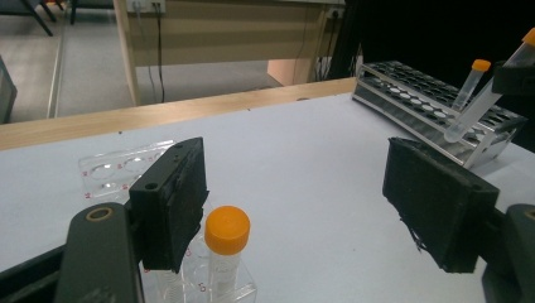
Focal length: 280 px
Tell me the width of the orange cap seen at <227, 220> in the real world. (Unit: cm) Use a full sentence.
The orange cap seen at <227, 220> is roughly 1.9cm across.

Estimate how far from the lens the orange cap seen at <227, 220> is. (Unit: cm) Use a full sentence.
The depth of the orange cap seen at <227, 220> is 12.8cm.

